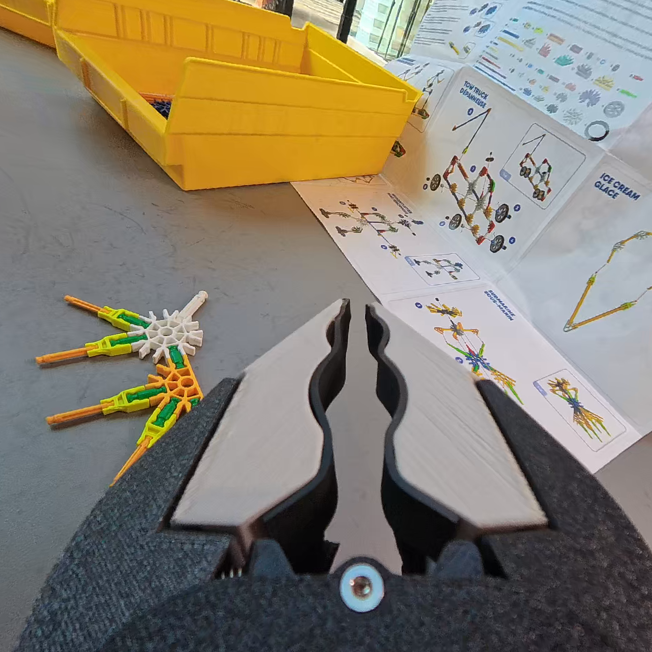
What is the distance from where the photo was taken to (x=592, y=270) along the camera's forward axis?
12.26 inches

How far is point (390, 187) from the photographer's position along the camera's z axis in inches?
19.07

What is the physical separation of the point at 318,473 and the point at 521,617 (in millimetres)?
38

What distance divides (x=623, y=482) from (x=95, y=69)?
0.521 metres

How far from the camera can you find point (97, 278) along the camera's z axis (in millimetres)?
250

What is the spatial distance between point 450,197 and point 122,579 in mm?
448

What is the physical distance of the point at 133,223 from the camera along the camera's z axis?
0.980 ft

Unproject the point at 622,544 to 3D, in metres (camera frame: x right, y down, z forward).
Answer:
(0.048, 0.035, 0.055)

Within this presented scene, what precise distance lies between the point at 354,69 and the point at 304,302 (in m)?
0.371

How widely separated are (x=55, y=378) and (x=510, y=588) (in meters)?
0.215

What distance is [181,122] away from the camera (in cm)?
29.9

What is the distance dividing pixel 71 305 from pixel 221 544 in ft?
0.711

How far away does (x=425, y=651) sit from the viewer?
43mm

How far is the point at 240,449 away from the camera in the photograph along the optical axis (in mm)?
78

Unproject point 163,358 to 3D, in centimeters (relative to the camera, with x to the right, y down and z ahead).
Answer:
(-8.8, 1.9, 22.0)

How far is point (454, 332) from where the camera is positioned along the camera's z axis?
1.010 ft

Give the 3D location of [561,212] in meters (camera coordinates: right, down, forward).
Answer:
(0.219, -0.104, 0.332)

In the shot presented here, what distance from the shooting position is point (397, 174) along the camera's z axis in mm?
485
